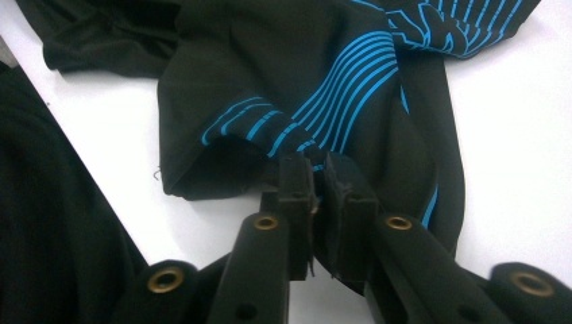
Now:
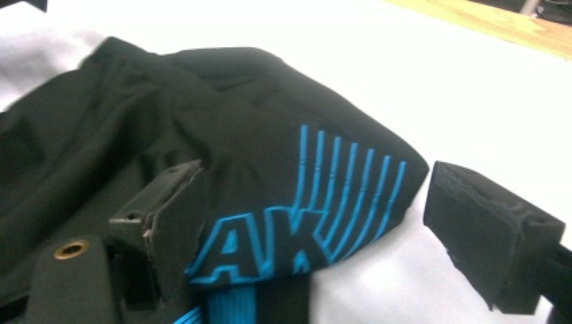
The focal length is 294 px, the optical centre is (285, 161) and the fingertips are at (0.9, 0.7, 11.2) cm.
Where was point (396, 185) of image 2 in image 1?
[516, 5]
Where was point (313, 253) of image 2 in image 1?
[456, 37]
